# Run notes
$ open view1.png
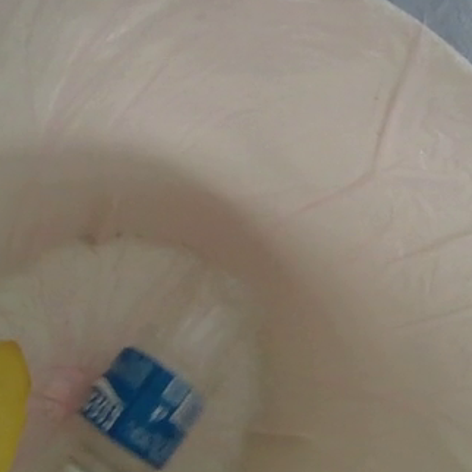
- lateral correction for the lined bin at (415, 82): right
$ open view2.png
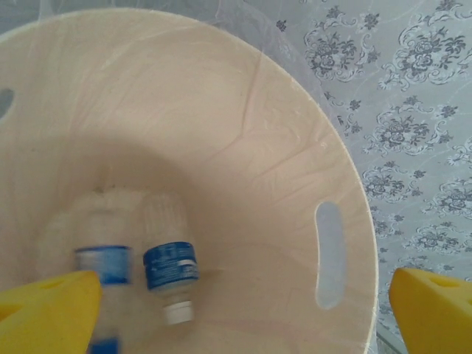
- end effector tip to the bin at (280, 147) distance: 7.7 in
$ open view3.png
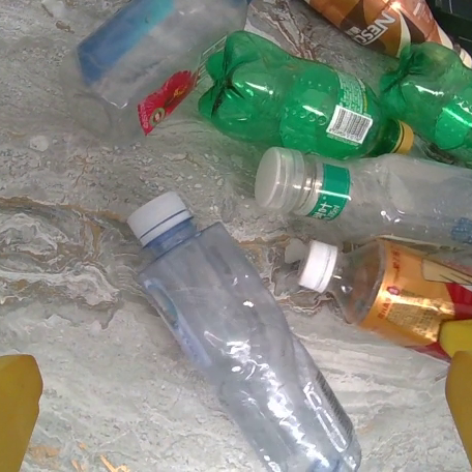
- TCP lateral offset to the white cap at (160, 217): left: 1.7 in
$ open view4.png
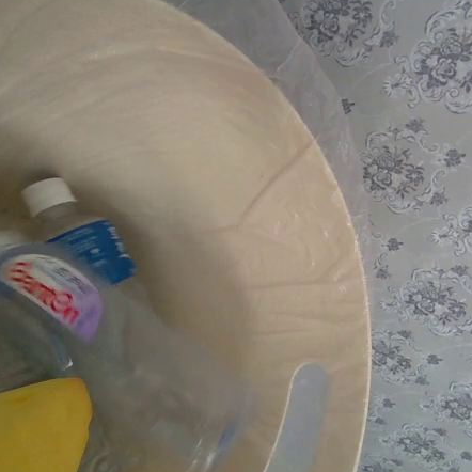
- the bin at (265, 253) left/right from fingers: left: 0.8 in
